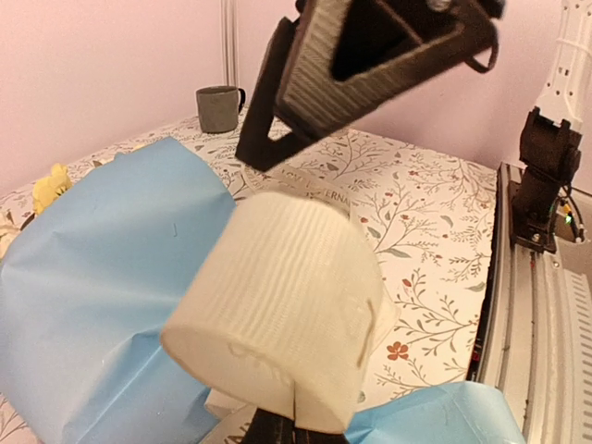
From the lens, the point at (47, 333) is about 0.121 m away.
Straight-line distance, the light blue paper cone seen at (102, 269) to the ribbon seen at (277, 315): 0.131 m.
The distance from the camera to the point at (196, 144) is 0.577 m.
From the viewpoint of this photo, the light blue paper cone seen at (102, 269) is 0.146 m away.
